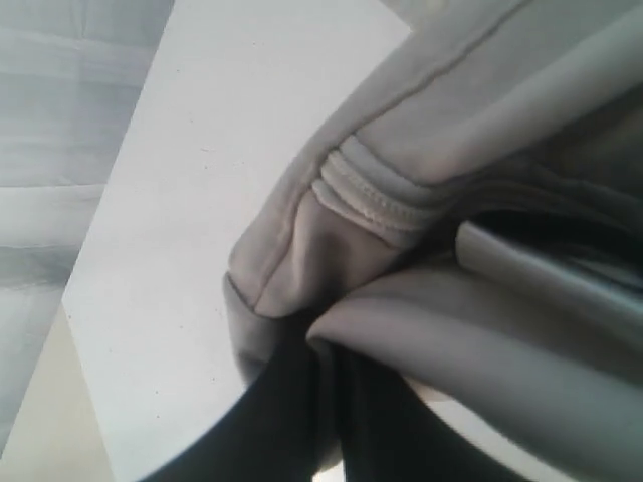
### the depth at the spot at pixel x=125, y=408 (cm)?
64.4

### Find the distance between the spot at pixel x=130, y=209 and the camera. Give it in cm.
63.3

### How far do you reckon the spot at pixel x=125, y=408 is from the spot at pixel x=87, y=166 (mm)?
340

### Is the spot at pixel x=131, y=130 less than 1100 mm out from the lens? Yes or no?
yes

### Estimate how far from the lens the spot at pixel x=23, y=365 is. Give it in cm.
97.9

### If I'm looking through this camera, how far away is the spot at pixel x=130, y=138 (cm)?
62.9

